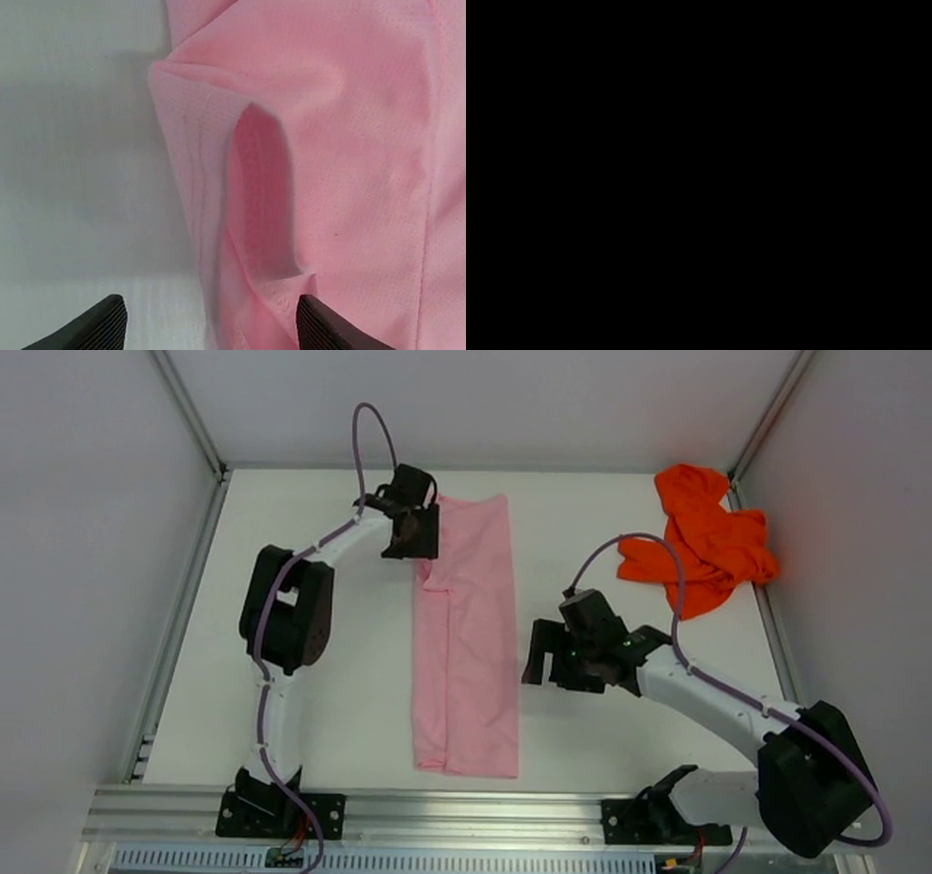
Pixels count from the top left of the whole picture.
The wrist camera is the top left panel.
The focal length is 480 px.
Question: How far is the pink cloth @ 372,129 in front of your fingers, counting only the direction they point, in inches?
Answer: ~1.8in.

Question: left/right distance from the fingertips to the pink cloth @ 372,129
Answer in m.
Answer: 0.052m to the right.

